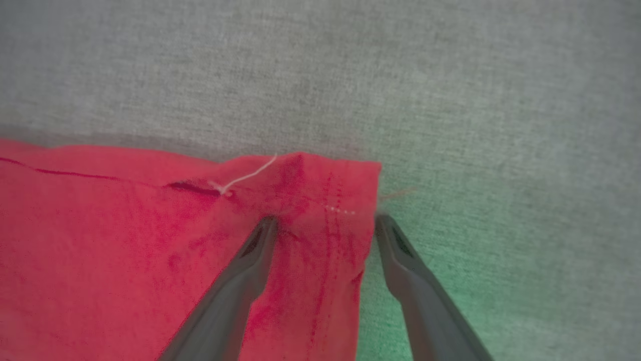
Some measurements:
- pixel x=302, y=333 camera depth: 10 cm
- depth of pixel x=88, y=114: 11 cm
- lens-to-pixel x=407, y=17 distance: 9 cm
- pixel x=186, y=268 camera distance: 10 cm
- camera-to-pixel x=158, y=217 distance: 10 cm
